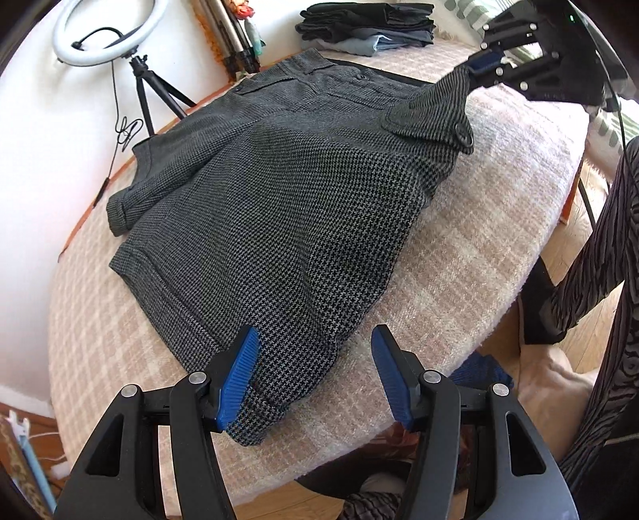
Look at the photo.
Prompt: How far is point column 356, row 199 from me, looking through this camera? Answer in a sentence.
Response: In this image, the depth of point column 356, row 199 is roughly 12.6 centimetres.

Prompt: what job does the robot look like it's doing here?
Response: Folding or laying out clothes

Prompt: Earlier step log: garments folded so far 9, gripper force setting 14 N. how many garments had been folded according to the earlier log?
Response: 9 garments

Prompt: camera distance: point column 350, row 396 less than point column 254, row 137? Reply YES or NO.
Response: YES

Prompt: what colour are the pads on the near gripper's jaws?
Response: The pads are blue.

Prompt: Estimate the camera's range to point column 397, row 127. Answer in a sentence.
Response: The camera depth at point column 397, row 127 is 14.0 centimetres.

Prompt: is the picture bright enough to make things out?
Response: Yes, bright and fairly clear

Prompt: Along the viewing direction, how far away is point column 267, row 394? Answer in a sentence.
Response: Point column 267, row 394 sits 11.0 centimetres from the camera.

